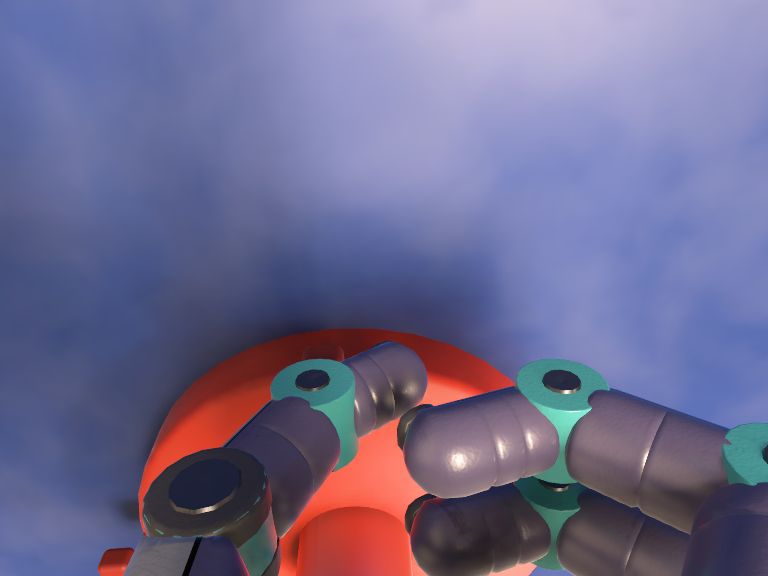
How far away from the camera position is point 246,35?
0.12 metres

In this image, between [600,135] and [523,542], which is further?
[600,135]

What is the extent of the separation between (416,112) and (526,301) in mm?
63

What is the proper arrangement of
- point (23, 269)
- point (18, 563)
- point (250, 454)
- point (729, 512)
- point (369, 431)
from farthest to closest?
point (18, 563) → point (23, 269) → point (369, 431) → point (250, 454) → point (729, 512)

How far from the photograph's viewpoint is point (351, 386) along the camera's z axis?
100mm

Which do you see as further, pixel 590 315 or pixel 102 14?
pixel 590 315

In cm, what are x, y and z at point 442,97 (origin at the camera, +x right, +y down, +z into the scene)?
(1.4, -4.4, 12.9)

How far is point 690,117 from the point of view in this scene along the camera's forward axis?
0.438 feet

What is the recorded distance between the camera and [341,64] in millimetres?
124

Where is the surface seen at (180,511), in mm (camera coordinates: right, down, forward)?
(-27, 30, 74)

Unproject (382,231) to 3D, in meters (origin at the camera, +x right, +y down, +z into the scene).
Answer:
(0.000, -0.015, 0.147)

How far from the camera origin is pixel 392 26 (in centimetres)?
12.1

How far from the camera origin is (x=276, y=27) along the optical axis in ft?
0.39

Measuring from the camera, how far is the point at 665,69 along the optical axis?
0.418ft

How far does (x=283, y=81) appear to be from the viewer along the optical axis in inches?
4.96

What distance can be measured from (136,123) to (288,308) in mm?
61

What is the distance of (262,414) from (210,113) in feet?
0.24

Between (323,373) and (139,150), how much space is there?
2.93 inches

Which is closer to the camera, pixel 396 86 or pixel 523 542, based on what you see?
pixel 523 542

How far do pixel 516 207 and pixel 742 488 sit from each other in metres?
0.09

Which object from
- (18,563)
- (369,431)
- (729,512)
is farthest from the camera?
(18,563)

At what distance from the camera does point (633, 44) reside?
0.408ft

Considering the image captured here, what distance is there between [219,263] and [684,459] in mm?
118
